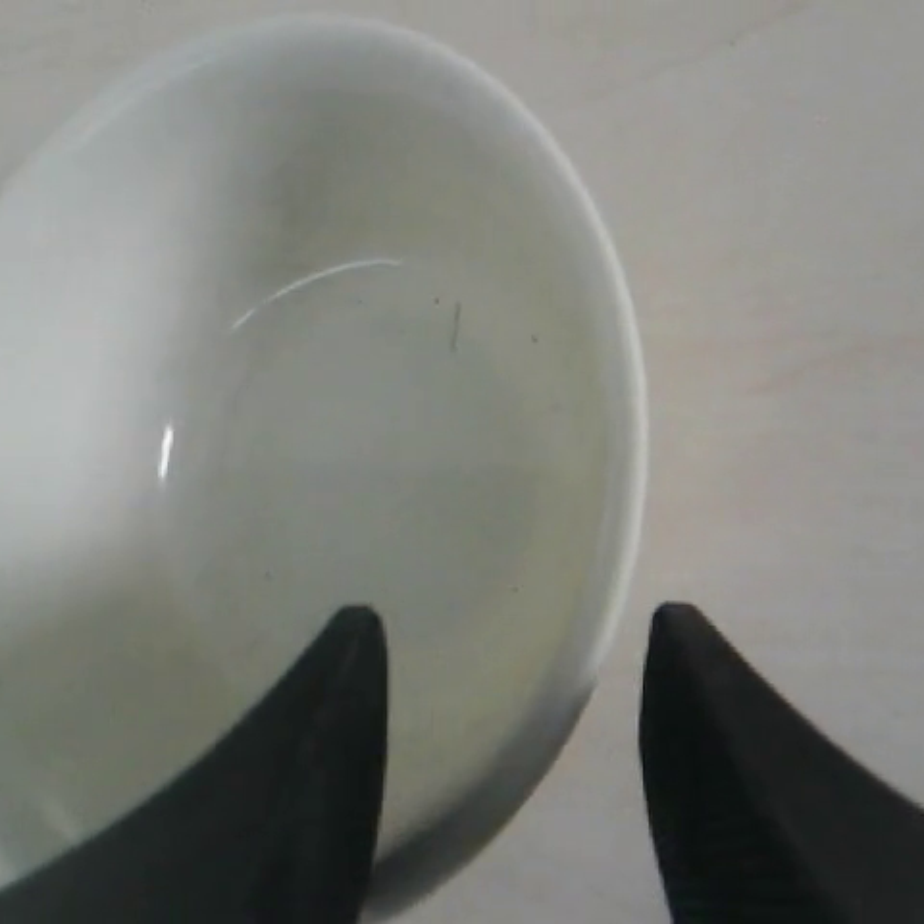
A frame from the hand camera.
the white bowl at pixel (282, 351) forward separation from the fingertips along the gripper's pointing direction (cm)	7.3
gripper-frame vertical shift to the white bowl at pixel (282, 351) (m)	0.022 up
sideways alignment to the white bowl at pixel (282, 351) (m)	0.044 to the left
